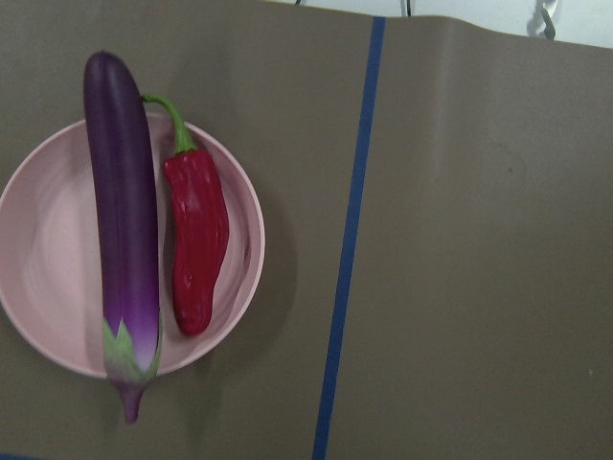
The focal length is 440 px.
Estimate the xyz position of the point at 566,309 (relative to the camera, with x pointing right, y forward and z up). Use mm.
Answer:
(204, 347, -60)

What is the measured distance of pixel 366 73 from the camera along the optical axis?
365 mm

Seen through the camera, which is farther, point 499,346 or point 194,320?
point 499,346

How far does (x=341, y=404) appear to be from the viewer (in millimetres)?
342

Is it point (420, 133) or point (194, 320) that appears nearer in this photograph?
point (194, 320)

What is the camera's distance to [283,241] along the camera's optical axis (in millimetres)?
353

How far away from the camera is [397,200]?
0.355 meters

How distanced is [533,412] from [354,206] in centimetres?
20.9

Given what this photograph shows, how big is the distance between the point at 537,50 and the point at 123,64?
32.4cm

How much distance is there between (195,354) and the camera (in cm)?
31.5

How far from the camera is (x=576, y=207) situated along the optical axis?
1.163 ft

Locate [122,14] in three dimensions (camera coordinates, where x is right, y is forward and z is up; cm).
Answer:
(-15.4, 37.0, 18.1)

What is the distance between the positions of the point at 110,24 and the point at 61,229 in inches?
6.88

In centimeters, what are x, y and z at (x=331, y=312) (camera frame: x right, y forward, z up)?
(2.0, 34.8, -6.3)

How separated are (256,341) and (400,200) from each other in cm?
15.9

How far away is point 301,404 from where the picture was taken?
34.2 cm

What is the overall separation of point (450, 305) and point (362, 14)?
0.248 meters

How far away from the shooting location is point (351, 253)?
35.2 centimetres

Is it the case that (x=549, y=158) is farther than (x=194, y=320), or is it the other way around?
(x=549, y=158)

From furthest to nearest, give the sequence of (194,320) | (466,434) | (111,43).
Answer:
(111,43) → (466,434) → (194,320)

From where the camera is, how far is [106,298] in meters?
0.298

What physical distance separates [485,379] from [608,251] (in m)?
0.142

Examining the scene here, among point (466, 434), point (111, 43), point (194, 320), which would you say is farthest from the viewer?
point (111, 43)
